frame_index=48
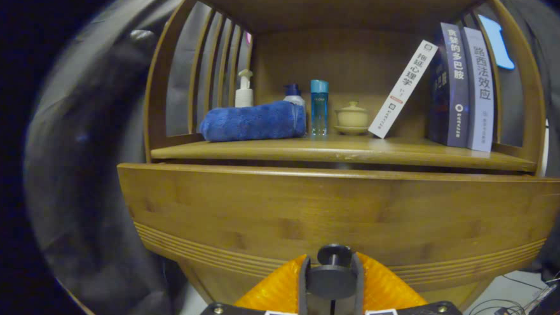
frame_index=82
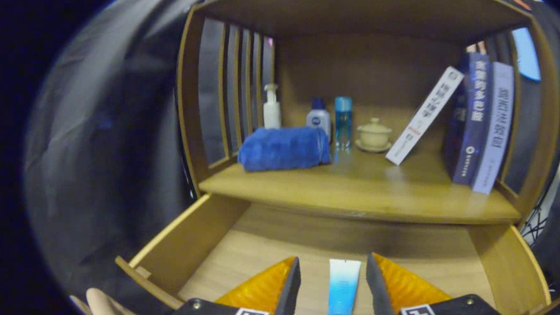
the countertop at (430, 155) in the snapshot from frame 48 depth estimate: 16.4 cm
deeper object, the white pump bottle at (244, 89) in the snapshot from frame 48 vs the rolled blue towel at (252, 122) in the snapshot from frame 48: the white pump bottle
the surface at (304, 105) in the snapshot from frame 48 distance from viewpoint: 48.3 cm
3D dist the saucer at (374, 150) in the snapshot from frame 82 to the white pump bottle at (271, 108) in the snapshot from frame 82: 27.4 cm
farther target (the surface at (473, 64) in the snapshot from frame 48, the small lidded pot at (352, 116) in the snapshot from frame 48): the small lidded pot at (352, 116) in the snapshot from frame 48
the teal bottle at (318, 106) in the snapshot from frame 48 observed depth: 44.1 cm
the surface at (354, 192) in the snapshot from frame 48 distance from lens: 13.8 cm
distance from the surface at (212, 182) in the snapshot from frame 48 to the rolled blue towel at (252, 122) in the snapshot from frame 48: 16.4 cm
